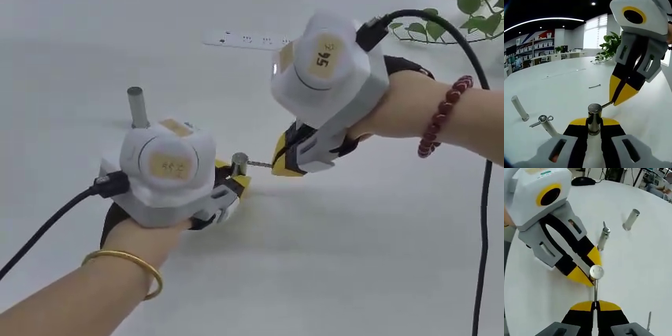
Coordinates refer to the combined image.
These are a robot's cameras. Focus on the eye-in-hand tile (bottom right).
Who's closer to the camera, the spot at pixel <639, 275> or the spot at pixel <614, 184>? spot at pixel <639, 275>
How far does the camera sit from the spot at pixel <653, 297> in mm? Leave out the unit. 164
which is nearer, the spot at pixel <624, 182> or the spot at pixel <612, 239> spot at pixel <612, 239>
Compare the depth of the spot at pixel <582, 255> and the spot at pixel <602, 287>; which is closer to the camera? spot at pixel <582, 255>
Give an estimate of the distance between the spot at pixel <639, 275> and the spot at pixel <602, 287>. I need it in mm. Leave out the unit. 92
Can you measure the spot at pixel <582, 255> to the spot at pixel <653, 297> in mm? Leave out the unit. 195
